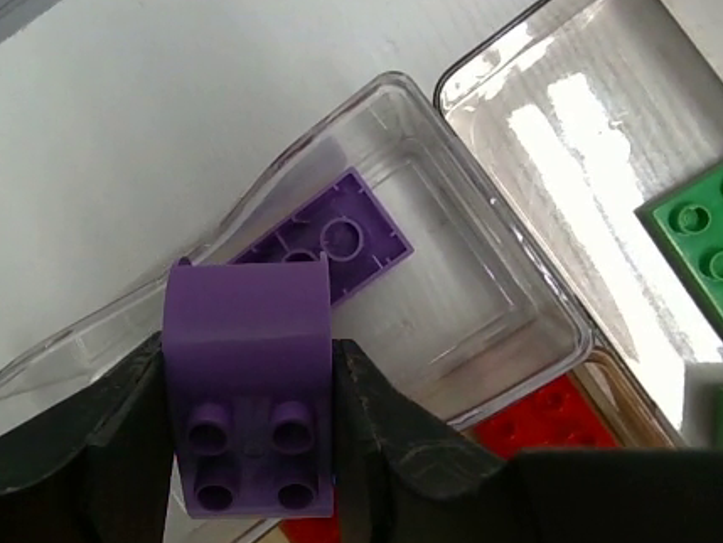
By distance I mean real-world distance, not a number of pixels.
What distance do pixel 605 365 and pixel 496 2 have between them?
0.12m

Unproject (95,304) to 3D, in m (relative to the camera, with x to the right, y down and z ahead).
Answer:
(-0.101, 0.012, 0.240)

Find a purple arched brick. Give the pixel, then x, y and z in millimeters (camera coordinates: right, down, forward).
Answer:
[248, 407], at (-22, 27, 128)

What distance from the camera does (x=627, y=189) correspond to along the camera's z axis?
216 millimetres

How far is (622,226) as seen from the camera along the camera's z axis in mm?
218

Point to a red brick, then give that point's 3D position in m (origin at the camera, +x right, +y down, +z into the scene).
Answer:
(545, 417), at (0.053, 0.042, 0.198)

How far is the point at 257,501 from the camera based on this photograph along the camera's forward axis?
5.39 inches

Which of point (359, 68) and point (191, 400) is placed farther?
point (359, 68)

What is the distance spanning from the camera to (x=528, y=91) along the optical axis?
0.22 meters

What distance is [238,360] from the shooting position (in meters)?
0.12

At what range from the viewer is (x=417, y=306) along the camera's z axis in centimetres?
22.7

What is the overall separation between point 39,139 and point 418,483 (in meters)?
0.22

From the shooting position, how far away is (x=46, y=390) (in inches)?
8.65

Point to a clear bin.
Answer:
(496, 265)

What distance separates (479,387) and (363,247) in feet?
0.17

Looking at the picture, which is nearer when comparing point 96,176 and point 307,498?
point 307,498

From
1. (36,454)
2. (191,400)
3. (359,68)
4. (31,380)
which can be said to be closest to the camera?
(36,454)

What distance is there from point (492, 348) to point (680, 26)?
0.11 metres

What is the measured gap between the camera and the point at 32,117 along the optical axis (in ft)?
0.77

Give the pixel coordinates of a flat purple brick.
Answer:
[324,228]

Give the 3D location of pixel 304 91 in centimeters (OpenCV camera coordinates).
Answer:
(-2.0, -6.1, 22.5)
